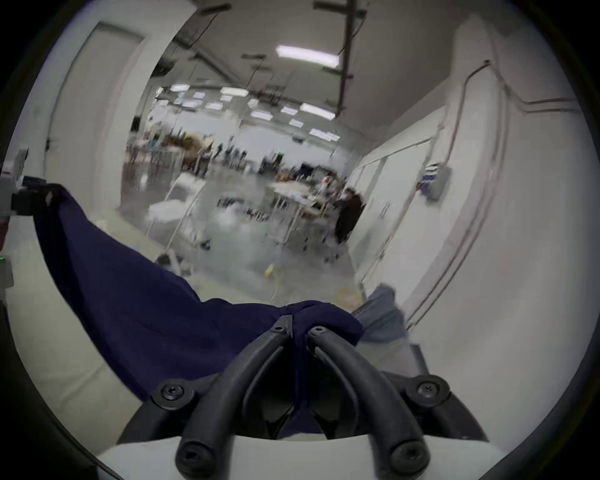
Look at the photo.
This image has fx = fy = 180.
The range from the camera to pixel 370,231 is 9 feet.
The range from the camera to pixel 291,276 is 7 feet.
The range from the camera to pixel 375,196 is 11 feet.
The range from the camera to pixel 328,300 is 6 feet.
The range from the camera to pixel 234,197 is 12 feet.
The range from the camera to pixel 238,264 is 6 feet.
Pixel 291,276 lies at a distance from pixel 257,217 of about 5 feet.
